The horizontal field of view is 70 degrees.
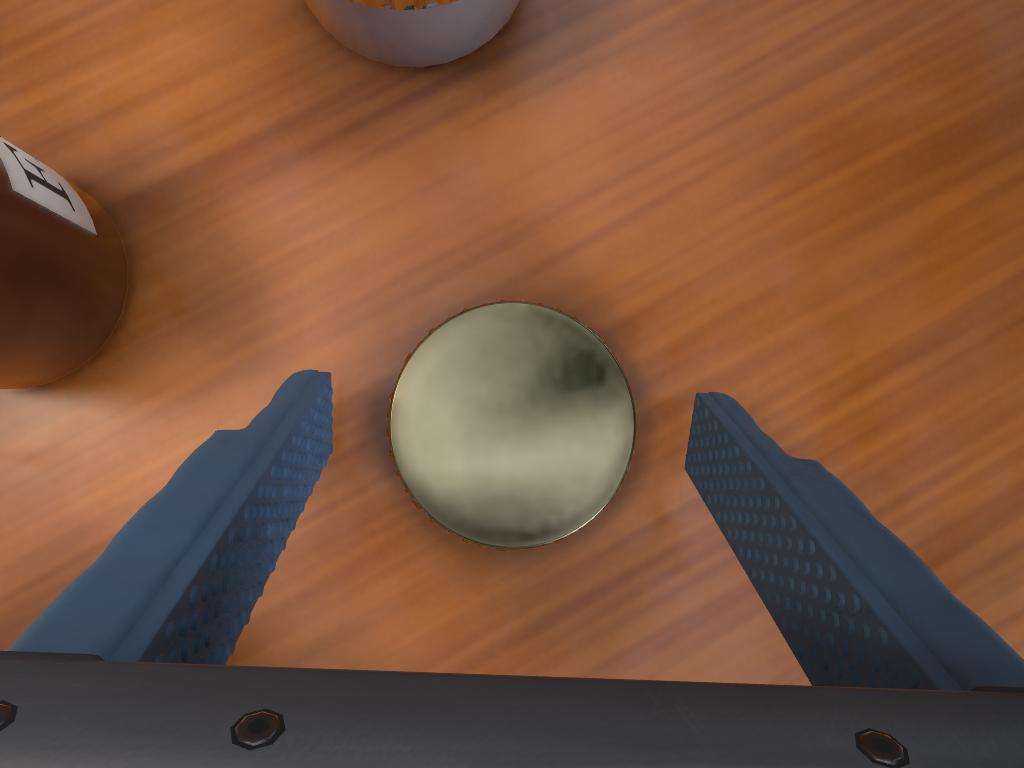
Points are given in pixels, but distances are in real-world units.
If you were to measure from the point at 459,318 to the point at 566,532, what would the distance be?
7.1 centimetres

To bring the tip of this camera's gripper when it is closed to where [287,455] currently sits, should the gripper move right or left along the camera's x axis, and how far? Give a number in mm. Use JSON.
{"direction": "left", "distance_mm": 48}

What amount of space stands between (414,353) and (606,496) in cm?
7.1

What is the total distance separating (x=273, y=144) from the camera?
0.235 metres

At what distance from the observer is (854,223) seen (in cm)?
24.3

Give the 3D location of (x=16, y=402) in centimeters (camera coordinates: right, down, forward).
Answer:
(-15.2, 0.6, 22.5)

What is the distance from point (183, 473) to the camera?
137mm

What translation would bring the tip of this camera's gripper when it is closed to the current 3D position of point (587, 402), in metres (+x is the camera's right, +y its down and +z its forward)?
(0.022, -0.005, 0.012)

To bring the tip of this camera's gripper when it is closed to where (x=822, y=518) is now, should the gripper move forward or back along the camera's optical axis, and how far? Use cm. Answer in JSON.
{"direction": "back", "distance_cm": 7.1}

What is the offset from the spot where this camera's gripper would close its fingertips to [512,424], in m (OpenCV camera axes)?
(0.000, 0.001, 0.010)

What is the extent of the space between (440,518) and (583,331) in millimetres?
70

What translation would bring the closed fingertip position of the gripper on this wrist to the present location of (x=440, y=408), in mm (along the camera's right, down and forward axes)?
(-21, -3, 10)

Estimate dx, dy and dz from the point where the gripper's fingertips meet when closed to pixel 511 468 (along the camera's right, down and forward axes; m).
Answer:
(0.000, 0.014, 0.009)

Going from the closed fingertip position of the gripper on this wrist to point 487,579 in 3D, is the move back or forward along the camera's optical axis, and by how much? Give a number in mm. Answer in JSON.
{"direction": "forward", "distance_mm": 20}

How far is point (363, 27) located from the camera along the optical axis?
0.217 m

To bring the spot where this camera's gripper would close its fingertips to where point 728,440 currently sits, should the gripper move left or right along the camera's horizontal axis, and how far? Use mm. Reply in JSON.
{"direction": "right", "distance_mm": 52}

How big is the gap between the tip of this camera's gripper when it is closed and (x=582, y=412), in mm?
24

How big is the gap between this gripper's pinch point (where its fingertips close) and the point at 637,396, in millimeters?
48

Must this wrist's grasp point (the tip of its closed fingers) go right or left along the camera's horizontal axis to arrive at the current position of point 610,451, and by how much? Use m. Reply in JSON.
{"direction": "right", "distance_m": 0.029}

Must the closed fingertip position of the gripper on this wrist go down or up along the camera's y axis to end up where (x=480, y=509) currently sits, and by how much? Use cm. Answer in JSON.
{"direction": "down", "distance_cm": 2.6}
